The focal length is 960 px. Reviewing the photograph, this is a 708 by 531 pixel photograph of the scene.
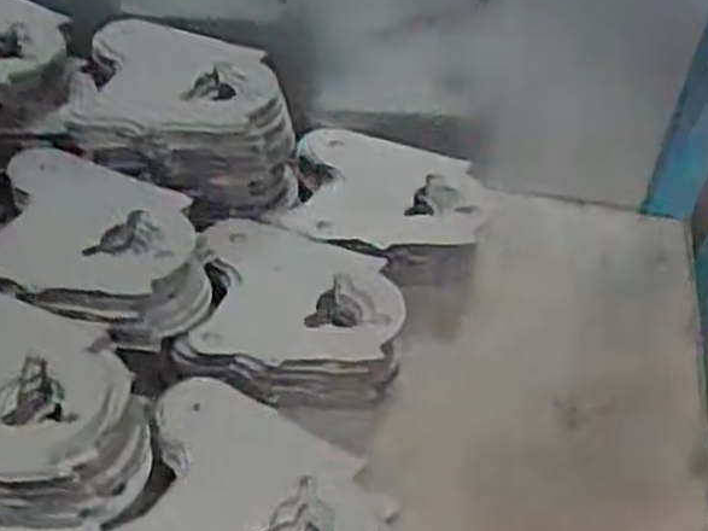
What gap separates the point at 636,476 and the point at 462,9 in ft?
1.21

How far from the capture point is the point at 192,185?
70.9 cm

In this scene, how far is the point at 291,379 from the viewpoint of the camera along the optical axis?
619mm

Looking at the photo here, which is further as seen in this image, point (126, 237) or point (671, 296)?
point (671, 296)

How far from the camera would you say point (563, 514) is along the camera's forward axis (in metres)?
0.59

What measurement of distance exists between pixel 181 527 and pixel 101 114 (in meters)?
0.31

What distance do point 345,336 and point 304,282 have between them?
0.185 feet

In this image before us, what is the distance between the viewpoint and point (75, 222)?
0.63m

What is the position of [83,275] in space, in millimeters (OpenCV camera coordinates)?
(-167, 6, 597)

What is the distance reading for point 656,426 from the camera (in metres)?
0.65

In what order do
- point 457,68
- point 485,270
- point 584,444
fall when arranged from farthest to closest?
point 457,68, point 485,270, point 584,444

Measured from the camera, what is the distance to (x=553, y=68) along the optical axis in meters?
0.82

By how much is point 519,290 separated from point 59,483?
14.08 inches

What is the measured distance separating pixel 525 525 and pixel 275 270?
0.782 ft

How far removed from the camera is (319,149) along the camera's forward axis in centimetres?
77.1

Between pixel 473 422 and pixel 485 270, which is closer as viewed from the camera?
pixel 473 422

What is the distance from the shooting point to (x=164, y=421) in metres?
0.58

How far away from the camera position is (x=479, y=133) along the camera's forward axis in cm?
87.0

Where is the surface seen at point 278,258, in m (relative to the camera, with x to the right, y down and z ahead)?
(-0.053, -0.005, 0.675)

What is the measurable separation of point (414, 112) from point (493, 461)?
336 mm

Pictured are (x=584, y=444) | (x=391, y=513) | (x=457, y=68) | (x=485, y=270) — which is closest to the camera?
(x=391, y=513)

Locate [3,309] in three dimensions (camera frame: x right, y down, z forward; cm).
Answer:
(-20.5, 2.6, 56.3)

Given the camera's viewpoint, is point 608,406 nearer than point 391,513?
No
